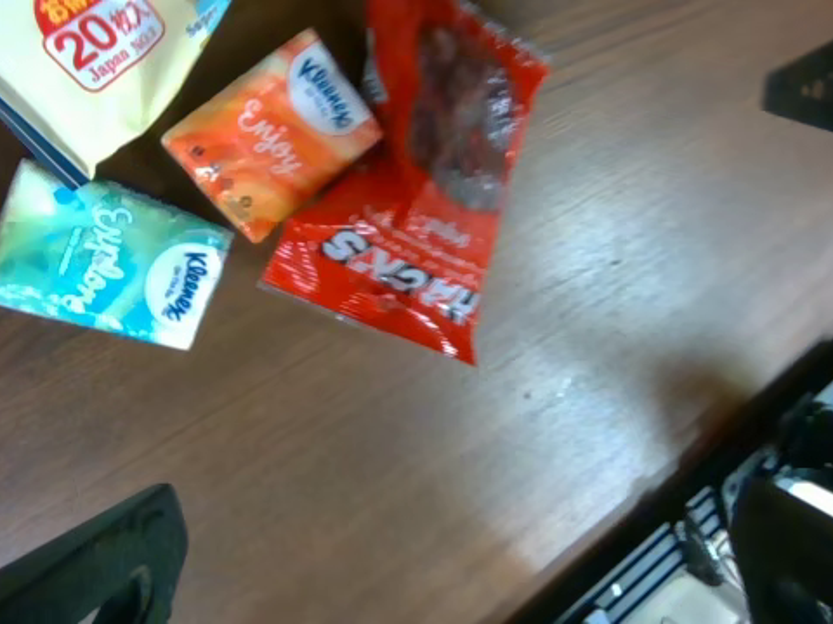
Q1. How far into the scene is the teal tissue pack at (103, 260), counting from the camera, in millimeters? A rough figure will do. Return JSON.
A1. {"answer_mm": 209}

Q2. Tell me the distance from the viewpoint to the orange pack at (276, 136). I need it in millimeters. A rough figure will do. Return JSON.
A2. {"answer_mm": 228}

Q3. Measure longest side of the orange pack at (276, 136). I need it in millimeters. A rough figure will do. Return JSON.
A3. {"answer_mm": 73}

